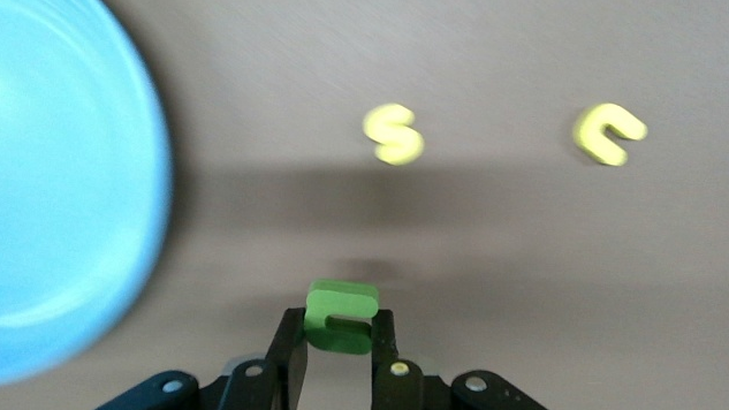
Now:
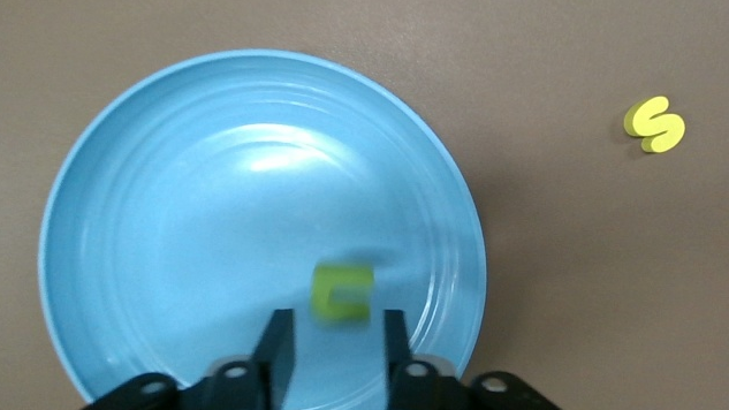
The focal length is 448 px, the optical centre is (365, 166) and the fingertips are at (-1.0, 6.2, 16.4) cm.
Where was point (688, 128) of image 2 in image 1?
[427, 148]
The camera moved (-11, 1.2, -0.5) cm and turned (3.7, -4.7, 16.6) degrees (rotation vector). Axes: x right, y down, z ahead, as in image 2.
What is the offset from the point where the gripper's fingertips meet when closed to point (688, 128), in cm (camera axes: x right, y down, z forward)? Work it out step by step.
Match in image 1: (427, 148)
Lens distortion: small
Without the rotation = (427, 148) rotated by (-3.7, 4.7, -16.6) degrees = (461, 154)
Parallax in x = 461 − 688 = -227 px
Pixels from centre = 461 − 365 = 96 px
Depth = (focal length × move right − pixels from centre × move ahead) ÷ parallax = (448 × (-11) − 96 × (-0.5)) ÷ (-227) = (-4928 − (-48)) ÷ (-227) = -4880 ÷ (-227) = 21.5 cm
Right of the camera ≈ 15.7 cm
Down from the camera ≈ -1.8 cm
From the fingertips = (right, down, depth) − fingertips = (15.7, -1.8, 21.5) − (-1.0, 6.2, 16.4) = (16.7, -8.0, 5.1) cm
Between the fingers? no
